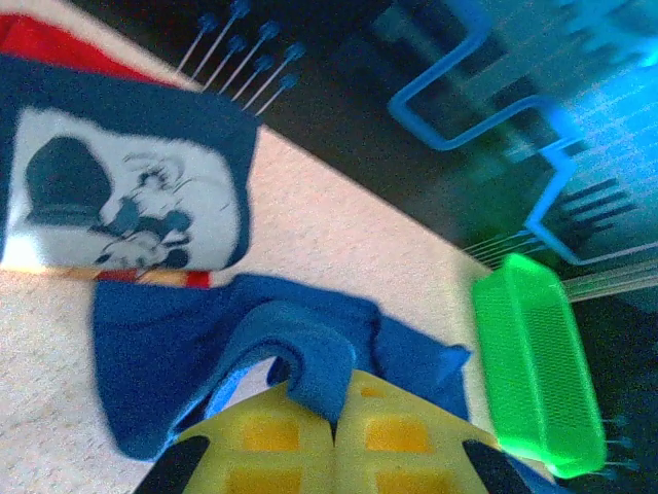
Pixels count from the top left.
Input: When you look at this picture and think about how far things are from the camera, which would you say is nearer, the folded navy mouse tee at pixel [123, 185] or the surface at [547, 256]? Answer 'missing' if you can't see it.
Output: The folded navy mouse tee at pixel [123, 185]
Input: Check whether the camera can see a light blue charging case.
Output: No
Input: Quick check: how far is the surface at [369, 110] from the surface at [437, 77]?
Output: Around 94 millimetres
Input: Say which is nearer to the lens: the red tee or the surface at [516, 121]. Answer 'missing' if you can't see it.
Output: The red tee
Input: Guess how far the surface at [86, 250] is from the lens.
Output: Around 313 millimetres
